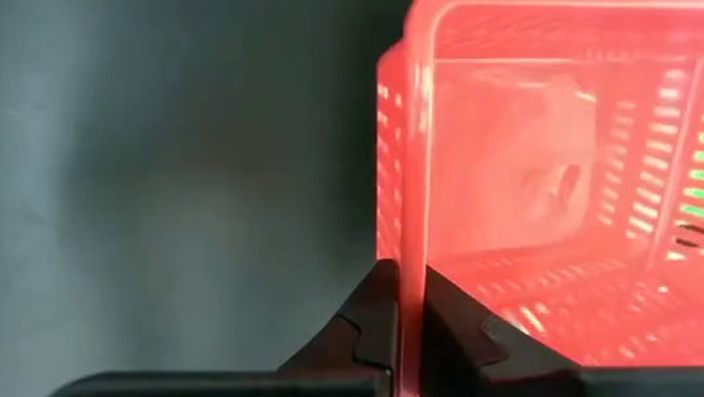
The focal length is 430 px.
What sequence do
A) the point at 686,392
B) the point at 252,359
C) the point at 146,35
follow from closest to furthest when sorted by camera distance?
the point at 686,392
the point at 146,35
the point at 252,359

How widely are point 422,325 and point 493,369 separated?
27 millimetres

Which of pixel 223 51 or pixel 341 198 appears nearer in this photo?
pixel 223 51

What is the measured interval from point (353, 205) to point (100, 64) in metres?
0.20

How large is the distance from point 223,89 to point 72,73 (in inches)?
3.36

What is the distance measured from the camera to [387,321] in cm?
7.3

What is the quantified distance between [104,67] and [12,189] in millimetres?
90

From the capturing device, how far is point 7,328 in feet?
0.89

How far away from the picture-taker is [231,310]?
334 mm

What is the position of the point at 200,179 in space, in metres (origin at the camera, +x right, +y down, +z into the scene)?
(-0.106, -0.013, 0.313)

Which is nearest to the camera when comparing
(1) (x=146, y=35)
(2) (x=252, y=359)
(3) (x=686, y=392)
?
(3) (x=686, y=392)

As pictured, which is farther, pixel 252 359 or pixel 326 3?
pixel 252 359

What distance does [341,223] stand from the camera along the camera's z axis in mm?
362

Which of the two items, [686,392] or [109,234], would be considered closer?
[686,392]

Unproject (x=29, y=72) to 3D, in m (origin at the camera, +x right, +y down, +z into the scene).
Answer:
(-0.183, -0.071, 0.255)

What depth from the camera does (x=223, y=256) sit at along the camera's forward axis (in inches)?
12.90

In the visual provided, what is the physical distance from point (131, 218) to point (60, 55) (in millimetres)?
105

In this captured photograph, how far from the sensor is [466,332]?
6.9cm

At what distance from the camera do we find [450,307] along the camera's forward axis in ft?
0.26

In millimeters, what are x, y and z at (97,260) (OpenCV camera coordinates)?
(-166, 41, 289)

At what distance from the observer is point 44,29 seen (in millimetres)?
252

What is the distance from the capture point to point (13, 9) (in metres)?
0.24

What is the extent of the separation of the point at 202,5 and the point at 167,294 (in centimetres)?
19.3
